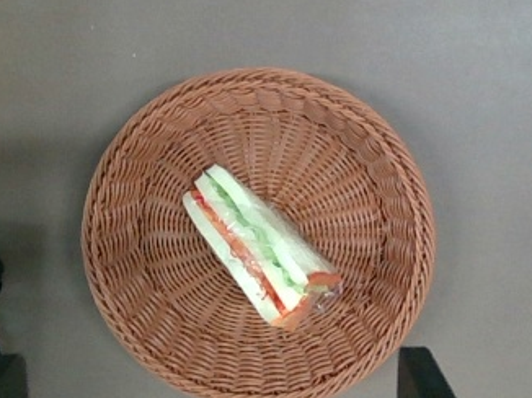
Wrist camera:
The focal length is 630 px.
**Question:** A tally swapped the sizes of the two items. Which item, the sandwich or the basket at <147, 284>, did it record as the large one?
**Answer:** The sandwich.

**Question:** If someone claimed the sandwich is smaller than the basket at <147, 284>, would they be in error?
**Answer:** No.

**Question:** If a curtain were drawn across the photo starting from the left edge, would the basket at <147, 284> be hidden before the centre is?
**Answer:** Yes.

